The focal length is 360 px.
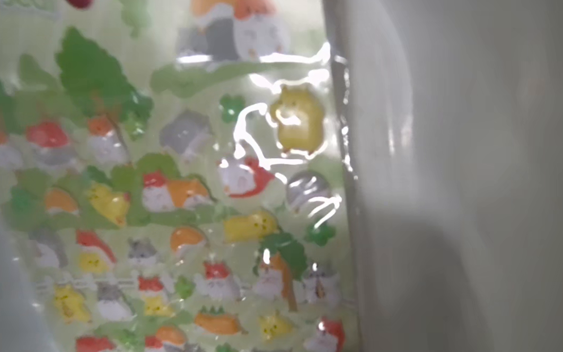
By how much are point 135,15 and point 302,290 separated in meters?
0.058

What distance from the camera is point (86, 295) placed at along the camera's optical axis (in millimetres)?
94

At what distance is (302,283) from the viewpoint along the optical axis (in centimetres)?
7.5

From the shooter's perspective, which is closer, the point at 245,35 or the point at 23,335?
the point at 245,35

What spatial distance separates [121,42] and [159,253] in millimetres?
40

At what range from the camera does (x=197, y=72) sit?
7.0 centimetres

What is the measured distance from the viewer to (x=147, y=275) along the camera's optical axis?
0.086m

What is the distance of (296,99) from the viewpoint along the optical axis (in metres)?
0.066

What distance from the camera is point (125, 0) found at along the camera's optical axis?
71 millimetres

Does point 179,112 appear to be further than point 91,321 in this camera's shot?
No

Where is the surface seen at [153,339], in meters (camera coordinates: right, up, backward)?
(-0.032, -0.039, -0.091)

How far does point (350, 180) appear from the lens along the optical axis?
6.7cm

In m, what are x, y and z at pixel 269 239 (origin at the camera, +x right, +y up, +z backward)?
(-0.002, -0.013, -0.074)

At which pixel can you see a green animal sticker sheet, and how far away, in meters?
[174,217], 0.079 meters

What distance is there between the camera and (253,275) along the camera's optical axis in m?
0.078
